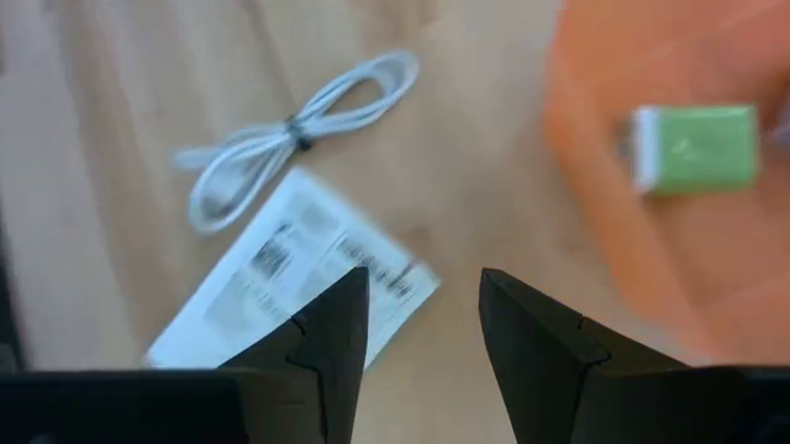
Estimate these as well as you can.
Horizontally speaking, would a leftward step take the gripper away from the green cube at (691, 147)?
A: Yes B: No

A: Yes

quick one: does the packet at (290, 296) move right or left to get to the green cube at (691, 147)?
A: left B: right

B: right

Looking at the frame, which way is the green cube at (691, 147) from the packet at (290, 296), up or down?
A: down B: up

B: up

